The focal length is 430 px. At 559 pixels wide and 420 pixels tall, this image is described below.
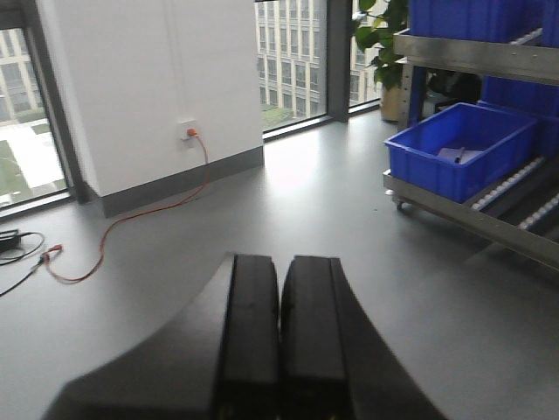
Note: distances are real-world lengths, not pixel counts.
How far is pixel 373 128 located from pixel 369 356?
287.9 cm

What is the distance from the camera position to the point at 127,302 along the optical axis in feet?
4.917

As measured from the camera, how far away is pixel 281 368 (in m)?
0.080

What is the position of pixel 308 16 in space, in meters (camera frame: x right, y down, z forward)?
(0.239, -1.061, 2.649)

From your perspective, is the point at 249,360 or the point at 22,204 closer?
the point at 249,360

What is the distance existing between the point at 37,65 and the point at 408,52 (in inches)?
64.64

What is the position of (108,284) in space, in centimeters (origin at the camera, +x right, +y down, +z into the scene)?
(-59.0, 34.8, 159.2)

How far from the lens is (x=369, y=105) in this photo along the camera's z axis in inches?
118.18

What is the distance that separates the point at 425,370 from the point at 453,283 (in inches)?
15.62

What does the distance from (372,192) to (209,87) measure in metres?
0.981

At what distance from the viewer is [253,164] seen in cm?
247.0

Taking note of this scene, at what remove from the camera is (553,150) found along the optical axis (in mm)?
1799

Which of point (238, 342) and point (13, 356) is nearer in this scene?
point (238, 342)

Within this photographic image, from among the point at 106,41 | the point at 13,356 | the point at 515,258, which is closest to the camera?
the point at 13,356

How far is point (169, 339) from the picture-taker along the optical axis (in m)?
0.082

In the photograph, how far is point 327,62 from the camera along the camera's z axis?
277.9 centimetres

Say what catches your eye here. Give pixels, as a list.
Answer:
- pale sheet (452, 155)

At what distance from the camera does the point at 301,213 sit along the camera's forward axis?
193.9 centimetres
